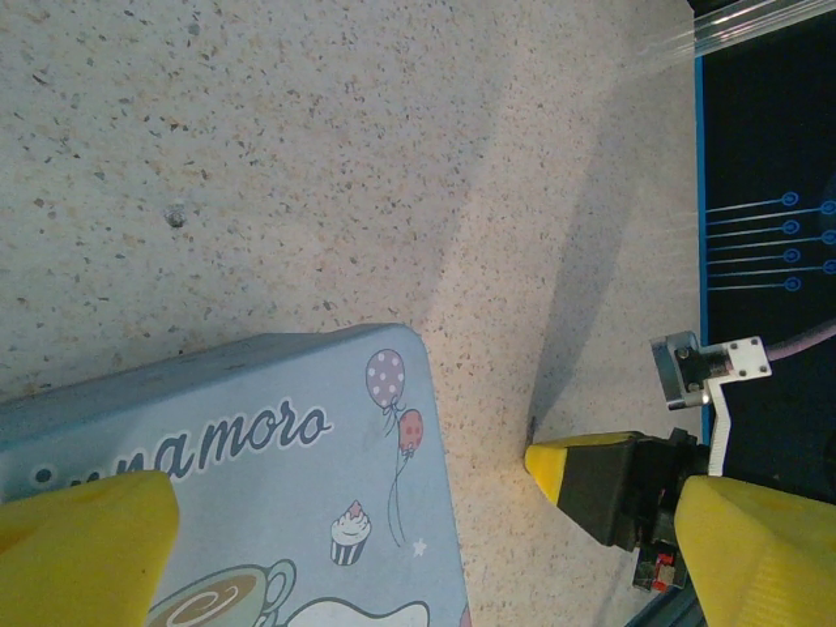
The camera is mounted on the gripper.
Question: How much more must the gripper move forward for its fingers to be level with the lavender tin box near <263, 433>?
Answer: About 1.1 inches along the axis.

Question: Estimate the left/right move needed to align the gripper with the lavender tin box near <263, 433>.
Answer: 1.5 inches left, roughly.

